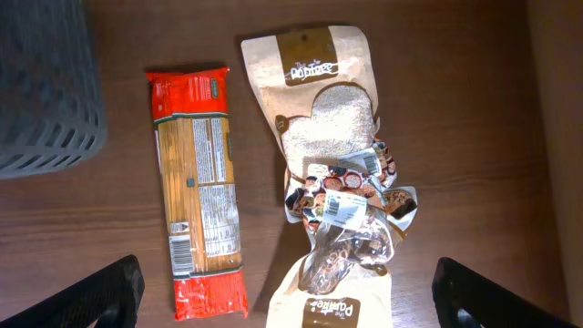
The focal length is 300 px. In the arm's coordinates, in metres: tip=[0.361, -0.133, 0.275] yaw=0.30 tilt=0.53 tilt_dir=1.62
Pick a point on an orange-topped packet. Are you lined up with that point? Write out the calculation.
Orange-topped packet: at (189, 95)
Going straight down, the gripper lands at: (258, 208)
Error right in the image ~ -0.083 m
Error up in the image ~ 0.131 m
Image right, in the arm's axes = (cos(yaw), sin(yaw)) = (cos(0.30), sin(0.30)) = (0.955, 0.296)
Image up, in the arm's axes = (-sin(yaw), cos(yaw)) = (-0.296, 0.955)
Move = error right * image right + error up * image up = -0.083 * (0.955, 0.296) + 0.131 * (-0.296, 0.955) = (-0.118, 0.101) m
New position = tip + move = (0.361, -0.133) + (-0.118, 0.101) = (0.243, -0.032) m
Distance to move = sqrt((-0.118)**2 + 0.101**2) = 0.155 m
Lined up (within 0.02 m)? 0.155 >= 0.02, so no
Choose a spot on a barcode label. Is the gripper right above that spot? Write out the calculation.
Barcode label: at (180, 253)
Going straight down, the gripper lands at: (258, 208)
Error right in the image ~ -0.087 m
Error up in the image ~ -0.048 m
Image right, in the arm's axes = (cos(yaw), sin(yaw)) = (cos(0.30), sin(0.30)) = (0.955, 0.296)
Image up, in the arm's axes = (-sin(yaw), cos(yaw)) = (-0.296, 0.955)
Move = error right * image right + error up * image up = -0.087 * (0.955, 0.296) + (-0.048) * (-0.296, 0.955) = (-0.069, -0.072) m
New position = tip + move = (0.361, -0.133) + (-0.069, -0.072) = (0.292, -0.205) m
Distance to move = sqrt((-0.069)**2 + (-0.072)**2) = 0.100 m
Lined up (within 0.02 m)? 0.100 >= 0.02, so no
